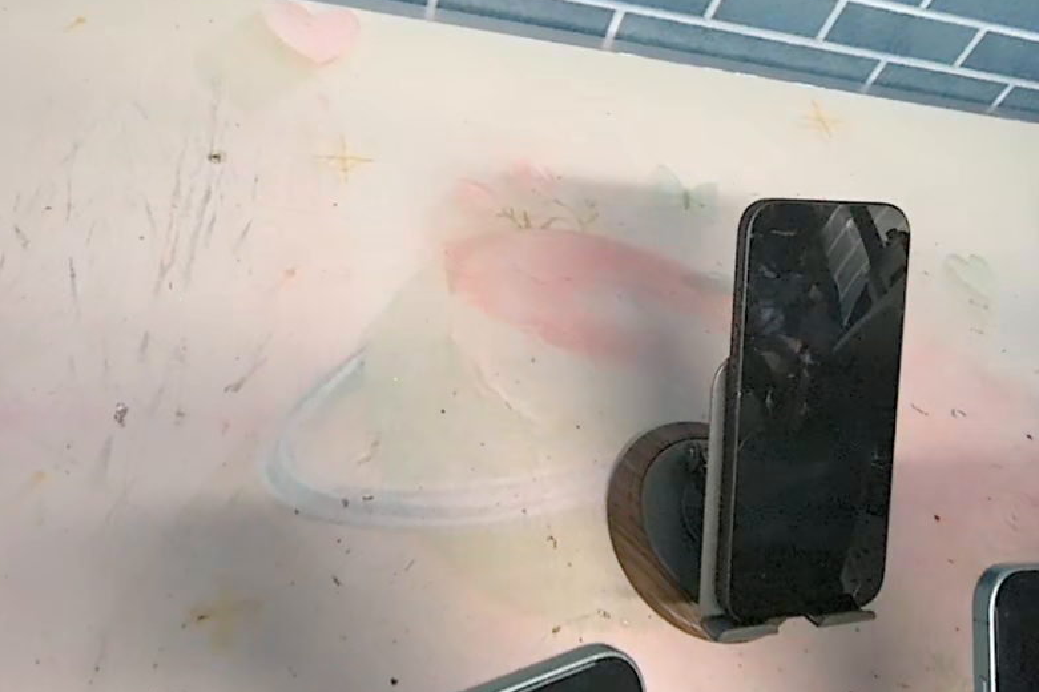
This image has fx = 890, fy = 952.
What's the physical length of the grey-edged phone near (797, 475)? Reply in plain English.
I'd say 15 cm.

